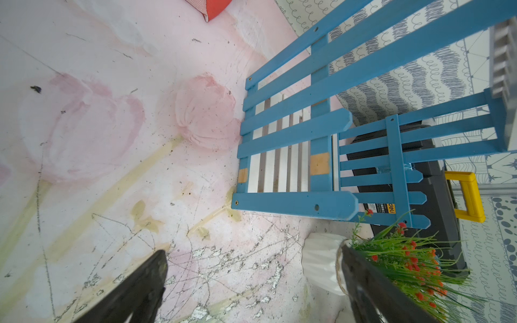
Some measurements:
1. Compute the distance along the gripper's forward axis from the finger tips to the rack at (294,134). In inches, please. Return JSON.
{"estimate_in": 5}
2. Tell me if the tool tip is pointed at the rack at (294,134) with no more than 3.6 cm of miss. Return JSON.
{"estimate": false}
